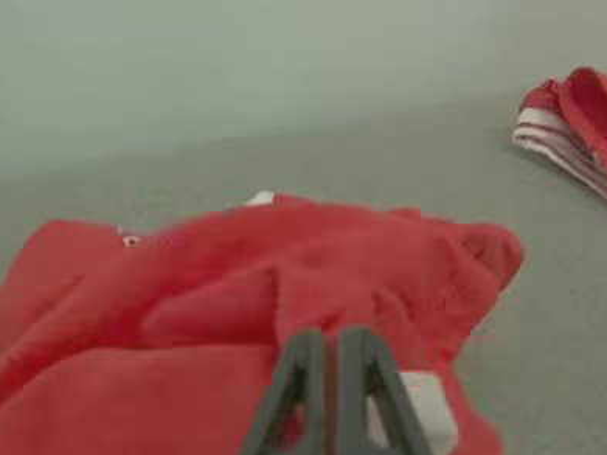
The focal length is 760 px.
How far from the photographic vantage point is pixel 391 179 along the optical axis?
371mm

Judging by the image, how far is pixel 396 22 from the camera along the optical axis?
23.41 inches

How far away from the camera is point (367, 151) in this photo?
1.301ft

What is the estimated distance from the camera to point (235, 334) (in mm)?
156

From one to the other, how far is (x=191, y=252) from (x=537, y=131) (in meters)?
0.293

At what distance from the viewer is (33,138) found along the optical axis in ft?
1.556

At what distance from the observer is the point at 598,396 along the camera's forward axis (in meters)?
0.261

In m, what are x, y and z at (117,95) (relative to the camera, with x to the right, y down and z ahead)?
(-0.118, -0.083, 0.492)

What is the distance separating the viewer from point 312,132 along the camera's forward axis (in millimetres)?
411

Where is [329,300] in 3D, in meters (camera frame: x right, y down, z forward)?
(0.006, 0.015, 0.152)

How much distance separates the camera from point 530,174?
39.8 centimetres

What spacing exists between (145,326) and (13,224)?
0.519ft

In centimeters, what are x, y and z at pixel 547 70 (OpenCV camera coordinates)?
(23.4, -14.9, 73.1)

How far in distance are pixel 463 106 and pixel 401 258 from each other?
31.6 cm

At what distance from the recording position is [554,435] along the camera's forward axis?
0.242 meters

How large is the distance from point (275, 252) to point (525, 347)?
0.467 ft
